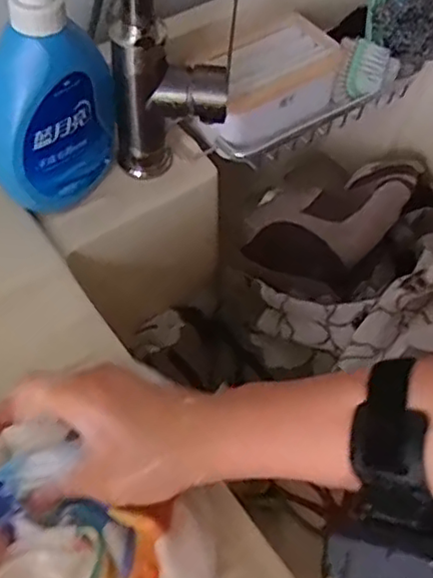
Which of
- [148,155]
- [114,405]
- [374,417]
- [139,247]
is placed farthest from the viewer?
[139,247]

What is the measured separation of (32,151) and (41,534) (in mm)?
244

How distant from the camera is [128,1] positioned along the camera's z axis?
0.411m

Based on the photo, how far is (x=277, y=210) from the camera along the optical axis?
60.4 cm

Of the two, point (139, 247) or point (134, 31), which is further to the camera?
point (139, 247)

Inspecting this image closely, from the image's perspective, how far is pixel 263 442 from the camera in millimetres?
344

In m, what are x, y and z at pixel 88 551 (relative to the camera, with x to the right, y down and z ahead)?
(-0.069, 0.142, 0.352)

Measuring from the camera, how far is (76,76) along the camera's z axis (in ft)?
1.379

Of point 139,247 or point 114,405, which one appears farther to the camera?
point 139,247

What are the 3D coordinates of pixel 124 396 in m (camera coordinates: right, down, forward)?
(-0.051, 0.059, 0.357)

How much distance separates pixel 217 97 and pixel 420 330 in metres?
0.265

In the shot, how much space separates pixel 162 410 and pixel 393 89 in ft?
1.376

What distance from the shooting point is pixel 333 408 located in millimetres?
332

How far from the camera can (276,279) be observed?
1.980ft

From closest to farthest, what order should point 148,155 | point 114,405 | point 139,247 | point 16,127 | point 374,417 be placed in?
1. point 374,417
2. point 114,405
3. point 16,127
4. point 148,155
5. point 139,247

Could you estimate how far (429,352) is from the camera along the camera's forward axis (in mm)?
550

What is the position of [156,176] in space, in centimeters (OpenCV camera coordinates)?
(-5.0, -9.5, 53.8)

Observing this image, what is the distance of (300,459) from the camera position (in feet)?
1.113

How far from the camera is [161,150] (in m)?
0.520

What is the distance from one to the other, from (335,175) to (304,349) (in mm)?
264

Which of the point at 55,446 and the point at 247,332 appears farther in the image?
the point at 247,332

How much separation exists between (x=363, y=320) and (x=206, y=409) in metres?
0.266

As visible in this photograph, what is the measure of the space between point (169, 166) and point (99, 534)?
11.86 inches
